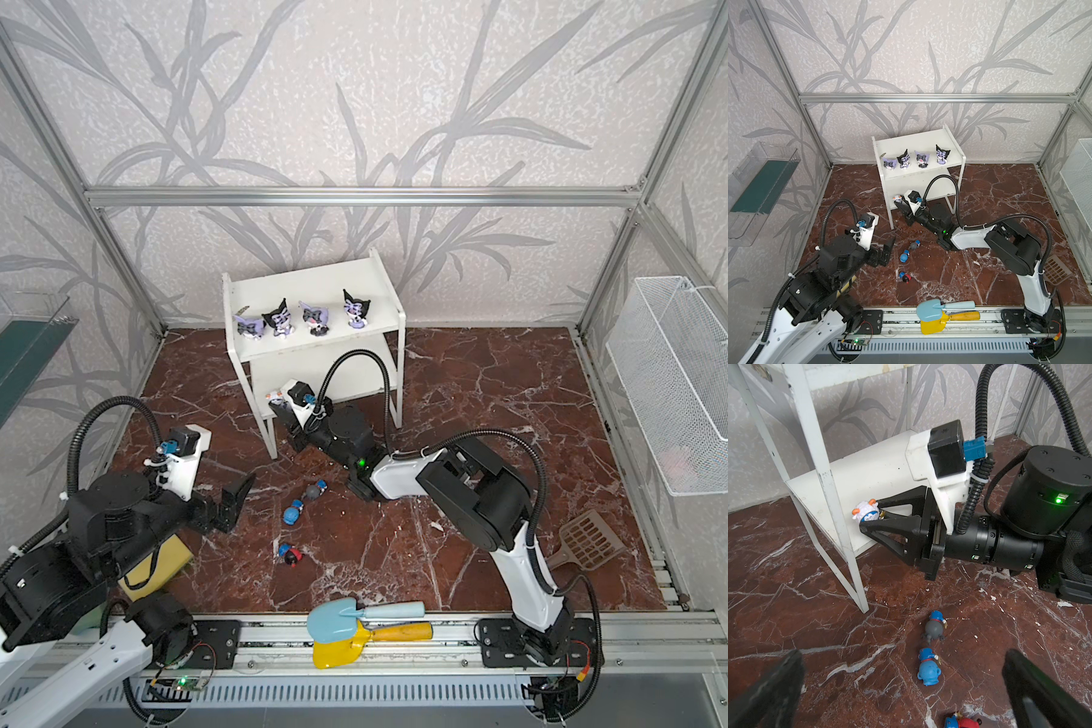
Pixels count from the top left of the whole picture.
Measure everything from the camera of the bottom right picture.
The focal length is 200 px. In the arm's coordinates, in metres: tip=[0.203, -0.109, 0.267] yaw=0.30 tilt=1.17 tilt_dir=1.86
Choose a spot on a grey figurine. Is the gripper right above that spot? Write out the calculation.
Grey figurine: at (935, 628)
Going straight down, the gripper lands at: (900, 709)
Gap right in the picture ~ 0.059 m
Gap up in the picture ~ 0.098 m
Picture right, in the arm's axes = (cos(yaw), sin(yaw)) = (cos(0.30), sin(0.30)) = (0.955, 0.296)
Picture up, in the arm's axes = (-sin(yaw), cos(yaw)) = (-0.296, 0.955)
Move = gap right * picture right + gap up * picture up = 0.059 * (0.955, 0.296) + 0.098 * (-0.296, 0.955) = (0.027, 0.111) m
New position = tip + move = (0.203, -0.109) + (0.027, 0.111) = (0.230, 0.002) m
Length of the move = sqrt(0.027**2 + 0.111**2) = 0.114 m
Lined up (within 0.02 m)? 0.114 >= 0.02, so no
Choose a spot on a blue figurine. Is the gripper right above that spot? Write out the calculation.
Blue figurine: at (928, 668)
Going straight down, the gripper lands at: (900, 709)
Gap right in the picture ~ 0.041 m
Gap up in the picture ~ 0.044 m
Picture right, in the arm's axes = (cos(yaw), sin(yaw)) = (cos(0.30), sin(0.30)) = (0.955, 0.296)
Picture up, in the arm's axes = (-sin(yaw), cos(yaw)) = (-0.296, 0.955)
Move = gap right * picture right + gap up * picture up = 0.041 * (0.955, 0.296) + 0.044 * (-0.296, 0.955) = (0.026, 0.054) m
New position = tip + move = (0.203, -0.109) + (0.026, 0.054) = (0.229, -0.055) m
Length of the move = sqrt(0.026**2 + 0.054**2) = 0.060 m
Lined up (within 0.02 m)? 0.060 >= 0.02, so no
